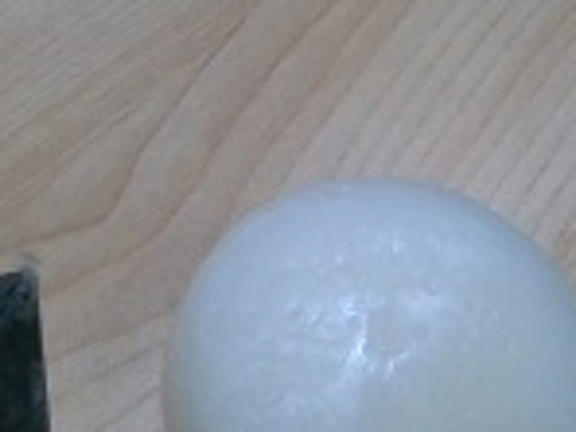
- Could you work out the distance between the white soap bar at [383, 391] and the spot at [387, 110] (inches)?
- Approx. 3.3 inches.
- Estimate the camera's range to the spot at [118, 40]. (in inches)
- Approx. 7.6 inches.
- Check the photo: how much farther is the spot at [243, 212] than the spot at [282, 426] (inches)?
- Approx. 2.3 inches.
- Would you say the white soap bar at [383, 391] sits under 9.9 inches away from the camera?
- Yes.
- Give me the depth of the spot at [177, 247]. (in inches)
- Approx. 6.6 inches.
- The spot at [324, 395] closer than the spot at [387, 110]?
- Yes.
- What's the depth of the spot at [476, 247] in this frame (inches)?
- Approx. 5.1 inches.
